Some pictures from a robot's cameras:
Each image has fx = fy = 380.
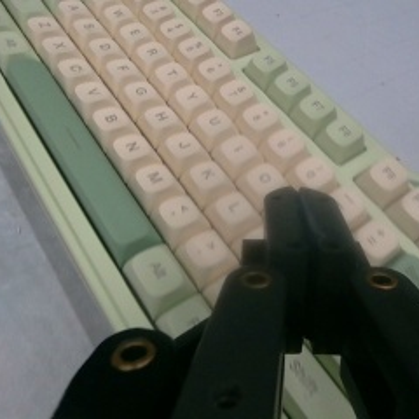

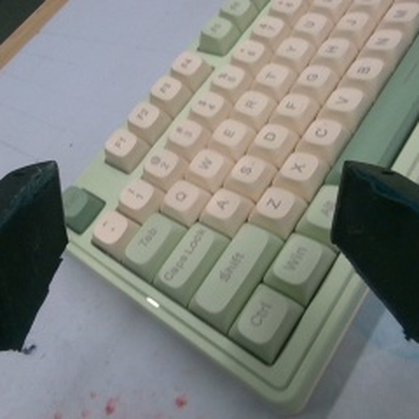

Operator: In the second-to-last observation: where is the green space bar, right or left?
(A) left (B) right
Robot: A
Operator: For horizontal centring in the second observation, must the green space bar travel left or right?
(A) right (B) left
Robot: B
